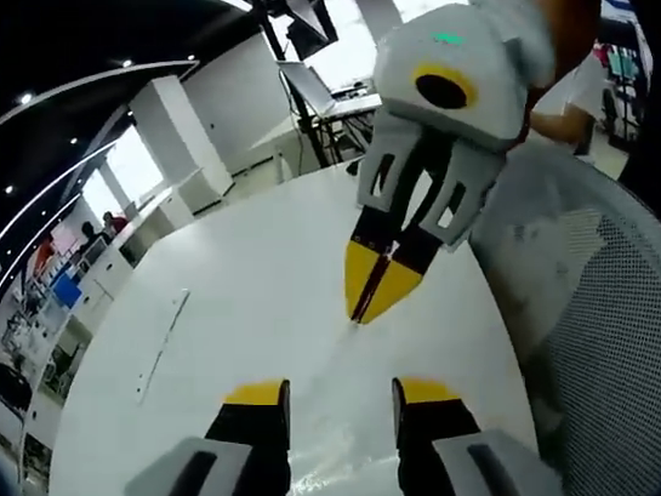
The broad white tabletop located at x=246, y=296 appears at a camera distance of 44.2 cm.
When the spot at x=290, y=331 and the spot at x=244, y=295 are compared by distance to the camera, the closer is the spot at x=290, y=331.
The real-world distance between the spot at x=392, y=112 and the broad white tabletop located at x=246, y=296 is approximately 39.7 cm.
